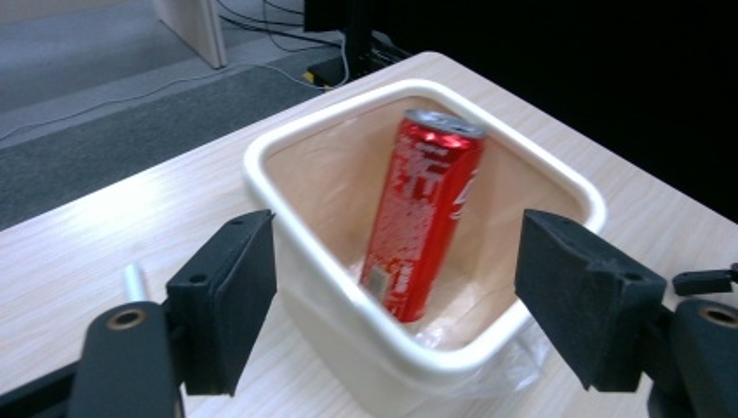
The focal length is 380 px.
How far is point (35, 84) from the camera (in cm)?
145.6
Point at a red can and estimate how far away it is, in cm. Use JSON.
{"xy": [439, 143], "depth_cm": 22.0}
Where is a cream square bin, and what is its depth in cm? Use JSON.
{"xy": [315, 161], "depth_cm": 24.9}
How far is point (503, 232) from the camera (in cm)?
28.3
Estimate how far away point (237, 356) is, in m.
0.076
